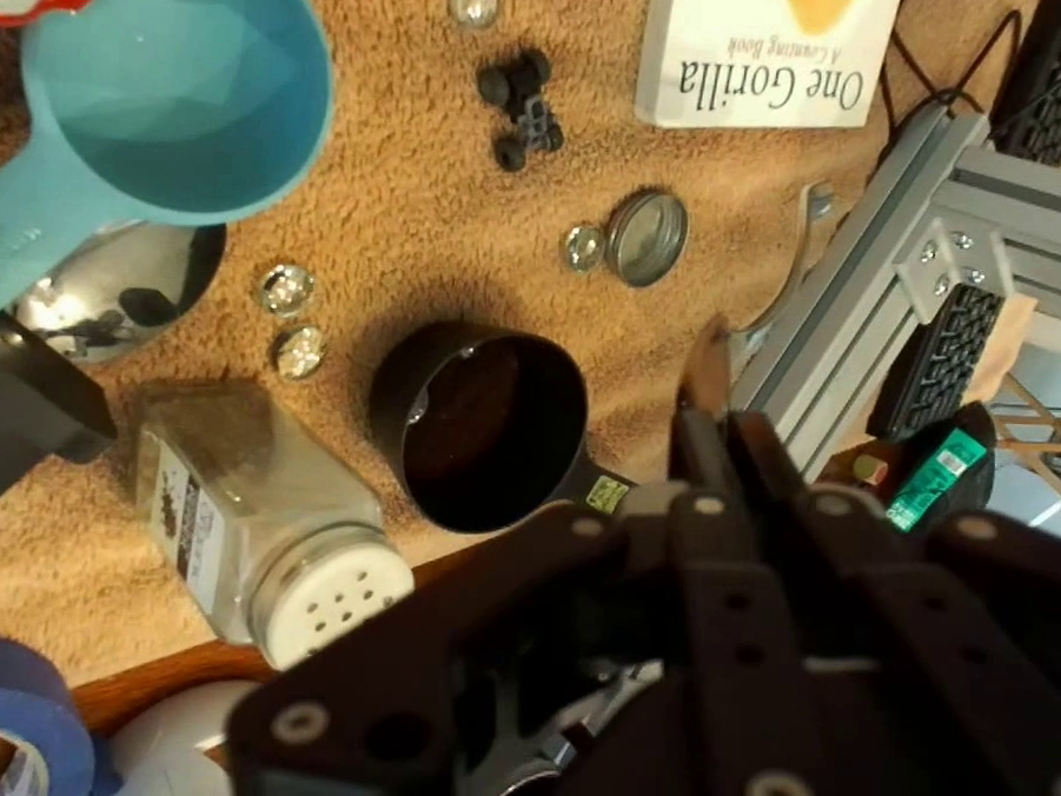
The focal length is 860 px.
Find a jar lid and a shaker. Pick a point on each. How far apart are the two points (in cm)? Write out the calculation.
Jar lid: at (648, 238), depth ≈ 38.3 cm
Shaker: at (270, 525), depth ≈ 21.6 cm
Offset in the image plane ≈ 14.9 cm
Depth offset = 38.3 − 21.6 = 16.7 cm
Distance = √(offset in the image plane² + depth offset²) = √(14.9² + 16.7²) = 22.4 cm
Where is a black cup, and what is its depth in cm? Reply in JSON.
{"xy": [493, 431], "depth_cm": 37.3}
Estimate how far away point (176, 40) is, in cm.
22.9
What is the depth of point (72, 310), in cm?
22.5
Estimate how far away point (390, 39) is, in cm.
27.5
